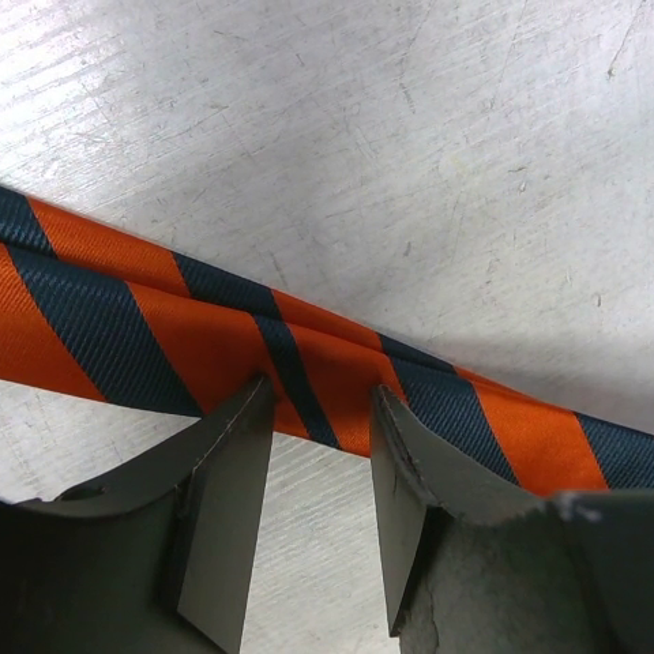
gap fingertips the fabric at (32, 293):
7.5 cm.
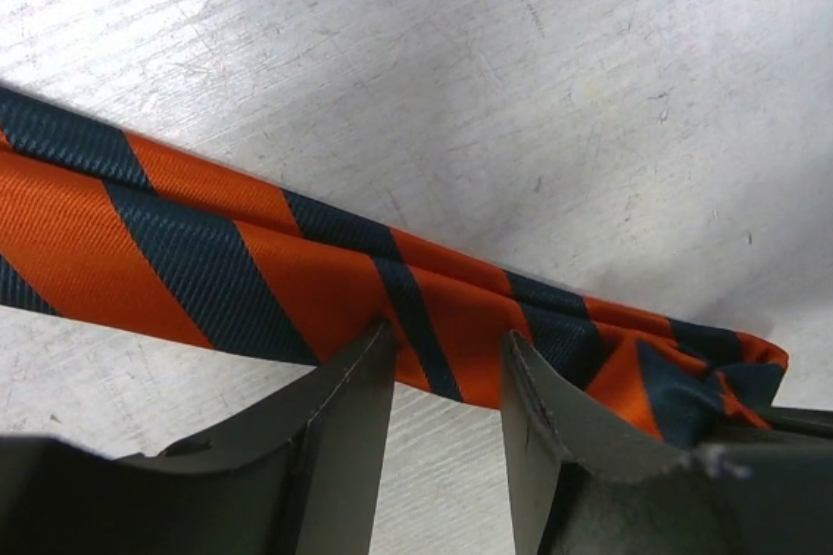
gap fingertips the fabric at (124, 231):
7.6 cm.
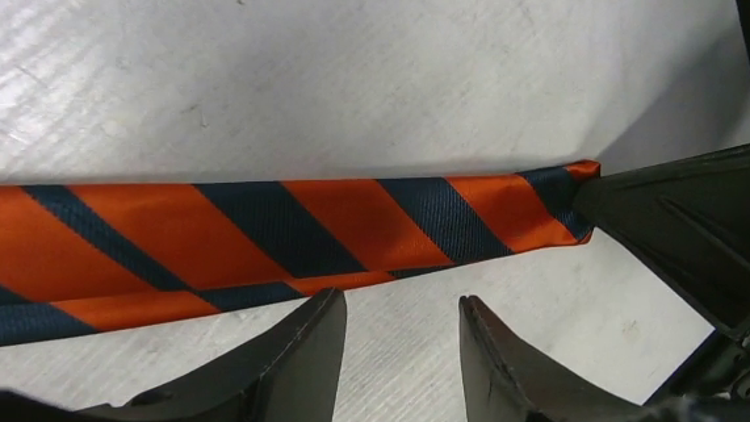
gap fingertips the fabric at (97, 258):
8.6 cm.
